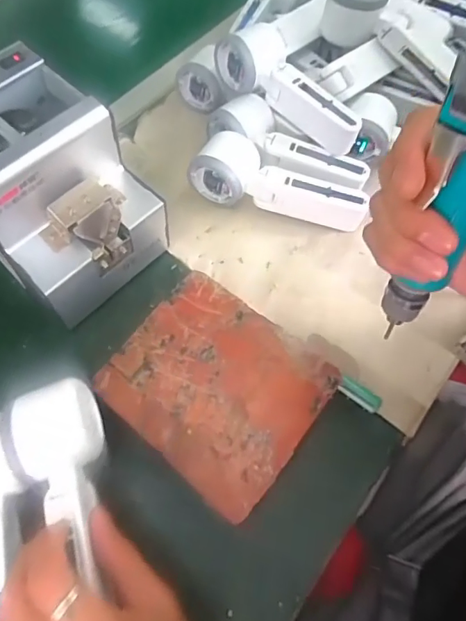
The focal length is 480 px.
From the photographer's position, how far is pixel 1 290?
1.328 feet

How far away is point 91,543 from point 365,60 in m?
0.479

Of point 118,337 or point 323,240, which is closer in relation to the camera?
point 118,337

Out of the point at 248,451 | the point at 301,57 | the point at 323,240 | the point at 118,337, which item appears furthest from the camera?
the point at 301,57

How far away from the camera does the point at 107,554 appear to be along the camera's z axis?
0.306 metres

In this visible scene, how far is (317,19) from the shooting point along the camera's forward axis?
0.492m

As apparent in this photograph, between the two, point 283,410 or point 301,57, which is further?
point 301,57

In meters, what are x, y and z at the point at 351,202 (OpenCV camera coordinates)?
(0.106, -0.099, 0.435)

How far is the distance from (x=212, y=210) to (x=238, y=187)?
0.044 m

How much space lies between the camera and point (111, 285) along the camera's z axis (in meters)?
0.400

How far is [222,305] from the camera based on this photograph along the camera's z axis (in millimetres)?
389

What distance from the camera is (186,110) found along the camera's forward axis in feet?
1.733

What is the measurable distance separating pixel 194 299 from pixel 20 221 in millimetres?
153

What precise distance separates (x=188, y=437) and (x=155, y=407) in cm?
3.2

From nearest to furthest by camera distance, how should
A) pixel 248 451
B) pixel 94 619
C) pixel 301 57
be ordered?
pixel 94 619, pixel 248 451, pixel 301 57

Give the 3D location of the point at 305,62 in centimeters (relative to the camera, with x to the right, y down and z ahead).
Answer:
(8.2, -27.8, 51.5)

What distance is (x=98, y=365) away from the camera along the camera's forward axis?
0.405 meters

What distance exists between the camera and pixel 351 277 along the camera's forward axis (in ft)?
1.461

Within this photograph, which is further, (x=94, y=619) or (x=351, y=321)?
(x=351, y=321)

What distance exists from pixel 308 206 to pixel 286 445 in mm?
215

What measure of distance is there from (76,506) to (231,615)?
129mm

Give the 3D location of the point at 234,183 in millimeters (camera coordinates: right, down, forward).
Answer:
(1, -119, 437)

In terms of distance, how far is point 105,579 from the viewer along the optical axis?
29.6cm
